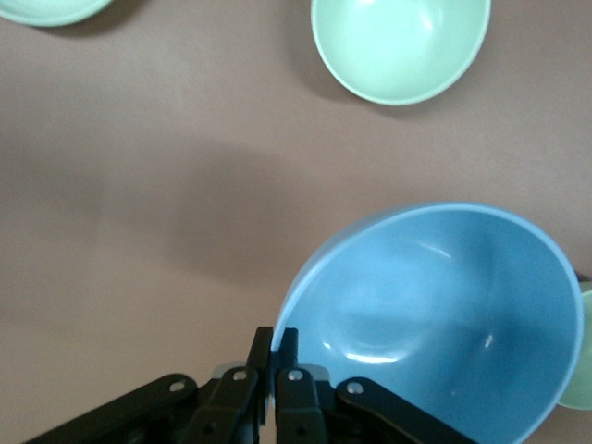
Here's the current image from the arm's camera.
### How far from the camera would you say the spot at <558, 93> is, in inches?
About 13.2in from the camera.

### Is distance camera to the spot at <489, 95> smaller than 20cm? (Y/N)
N

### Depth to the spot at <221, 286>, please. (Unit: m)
I'd estimate 0.393m.

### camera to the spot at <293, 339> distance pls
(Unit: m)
Roughly 0.148m from the viewpoint.

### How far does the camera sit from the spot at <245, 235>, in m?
Roughly 0.378m from the viewpoint.

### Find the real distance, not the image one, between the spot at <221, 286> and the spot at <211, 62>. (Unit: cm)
Around 22.8cm.

